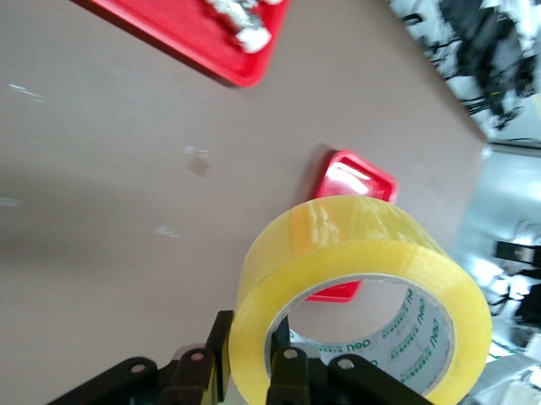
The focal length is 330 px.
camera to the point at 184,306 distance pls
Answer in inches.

Maybe 22.8 inches.

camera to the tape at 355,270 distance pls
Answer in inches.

Maybe 4.8 inches.

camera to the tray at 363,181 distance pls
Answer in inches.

Maybe 30.9 inches.

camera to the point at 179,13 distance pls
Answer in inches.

Maybe 17.1 inches.

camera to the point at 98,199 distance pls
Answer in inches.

Maybe 17.5 inches.

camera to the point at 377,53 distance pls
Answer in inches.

Maybe 27.6 inches.

